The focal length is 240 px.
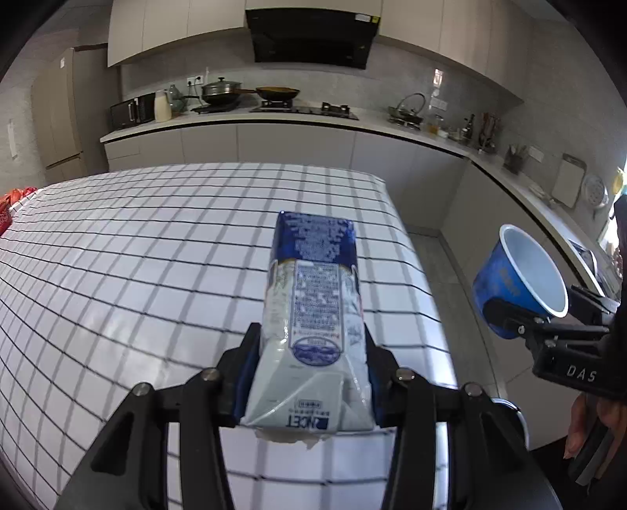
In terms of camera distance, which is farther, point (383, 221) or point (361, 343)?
point (383, 221)

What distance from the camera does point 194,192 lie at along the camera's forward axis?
0.377 meters

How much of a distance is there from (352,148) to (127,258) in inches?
58.54

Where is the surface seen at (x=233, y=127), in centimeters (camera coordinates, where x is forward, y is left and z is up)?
(132.9, 47.2, 91.8)

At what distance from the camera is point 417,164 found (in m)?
1.425

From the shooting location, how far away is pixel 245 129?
1342 mm

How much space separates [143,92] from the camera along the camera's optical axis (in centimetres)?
144.4

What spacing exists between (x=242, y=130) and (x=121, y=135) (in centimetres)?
108.0

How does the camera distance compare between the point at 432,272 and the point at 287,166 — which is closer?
the point at 287,166

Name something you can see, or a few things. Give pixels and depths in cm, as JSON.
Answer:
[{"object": "milk carton", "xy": [314, 310], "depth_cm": 9.3}, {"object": "checked worktop", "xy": [137, 255], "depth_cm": 25.7}]

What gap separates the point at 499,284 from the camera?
0.128 m

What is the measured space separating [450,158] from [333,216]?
156.7 centimetres

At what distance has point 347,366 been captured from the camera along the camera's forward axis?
3.15 inches

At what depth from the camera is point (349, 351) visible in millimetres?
84

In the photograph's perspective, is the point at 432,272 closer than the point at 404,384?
No

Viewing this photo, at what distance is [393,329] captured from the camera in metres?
0.215

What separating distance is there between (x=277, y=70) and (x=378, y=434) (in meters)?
2.163

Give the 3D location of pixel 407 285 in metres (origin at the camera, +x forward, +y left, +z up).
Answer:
(0.259, -0.118, -0.020)
